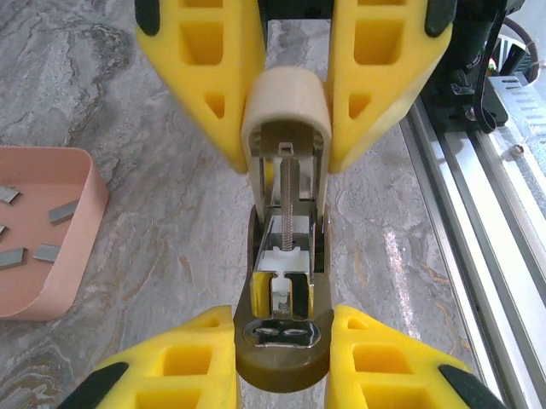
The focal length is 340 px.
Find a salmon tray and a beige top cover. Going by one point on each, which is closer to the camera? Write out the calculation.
Salmon tray: at (92, 198), depth ≈ 25.6 cm
Beige top cover: at (286, 102), depth ≈ 7.1 cm
Compare the depths: 7.1 < 25.6
Closer: beige top cover
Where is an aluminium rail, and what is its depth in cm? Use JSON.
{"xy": [465, 196], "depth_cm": 28.2}
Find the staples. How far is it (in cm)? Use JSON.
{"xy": [62, 212], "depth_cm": 27.5}
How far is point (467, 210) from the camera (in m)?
0.28
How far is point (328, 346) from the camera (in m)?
0.07
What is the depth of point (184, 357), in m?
0.07
